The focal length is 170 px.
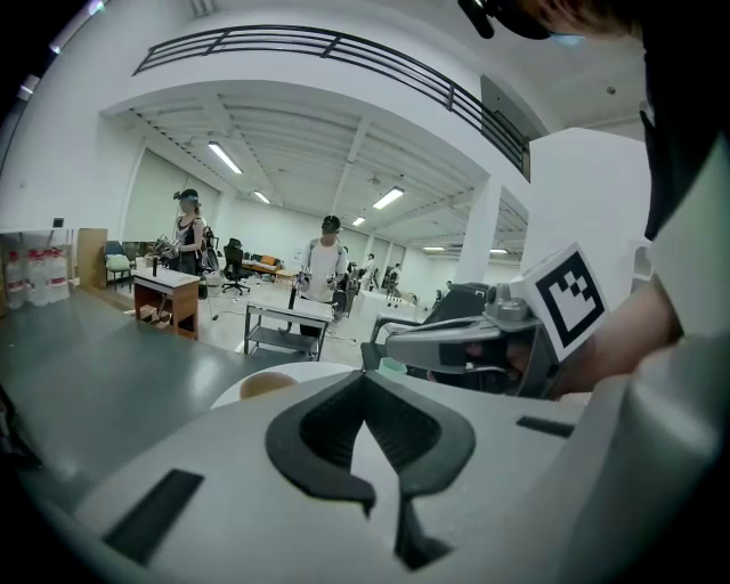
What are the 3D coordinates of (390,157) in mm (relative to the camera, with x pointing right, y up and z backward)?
(398, 1935, -2139)

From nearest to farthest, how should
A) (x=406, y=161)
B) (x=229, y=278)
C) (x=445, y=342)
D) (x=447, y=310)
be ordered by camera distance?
(x=445, y=342)
(x=447, y=310)
(x=406, y=161)
(x=229, y=278)

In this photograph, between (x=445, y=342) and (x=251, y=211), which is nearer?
(x=445, y=342)

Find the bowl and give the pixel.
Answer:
(272, 384)

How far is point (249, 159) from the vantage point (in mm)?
2637

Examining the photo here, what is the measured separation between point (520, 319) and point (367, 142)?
8.804 feet

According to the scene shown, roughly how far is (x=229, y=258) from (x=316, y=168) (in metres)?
2.508

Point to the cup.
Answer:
[394, 366]

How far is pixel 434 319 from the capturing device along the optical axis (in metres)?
1.191

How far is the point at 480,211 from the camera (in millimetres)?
1604

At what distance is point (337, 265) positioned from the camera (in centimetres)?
171.8

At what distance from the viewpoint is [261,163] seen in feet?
9.556

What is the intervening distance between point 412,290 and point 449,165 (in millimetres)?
3596

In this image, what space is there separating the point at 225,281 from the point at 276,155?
3144mm

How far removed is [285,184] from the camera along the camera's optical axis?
3959 millimetres

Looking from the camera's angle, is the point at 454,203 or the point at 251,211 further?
the point at 251,211

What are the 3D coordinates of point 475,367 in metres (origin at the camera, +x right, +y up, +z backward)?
(0.091, -0.064, -0.119)

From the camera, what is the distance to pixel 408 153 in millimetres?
1921

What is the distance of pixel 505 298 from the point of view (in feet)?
0.448
